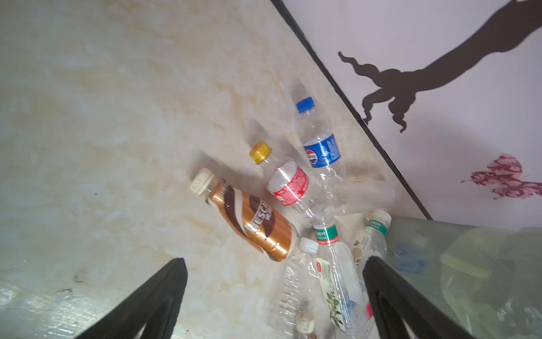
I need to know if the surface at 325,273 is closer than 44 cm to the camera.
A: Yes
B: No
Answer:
A: Yes
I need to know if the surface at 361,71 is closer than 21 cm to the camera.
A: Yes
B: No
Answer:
B: No
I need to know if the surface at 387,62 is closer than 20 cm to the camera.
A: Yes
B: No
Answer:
B: No
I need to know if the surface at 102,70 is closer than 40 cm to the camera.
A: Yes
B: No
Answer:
A: Yes
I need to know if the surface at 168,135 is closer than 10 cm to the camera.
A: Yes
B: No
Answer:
B: No
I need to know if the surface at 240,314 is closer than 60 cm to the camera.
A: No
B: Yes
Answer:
B: Yes
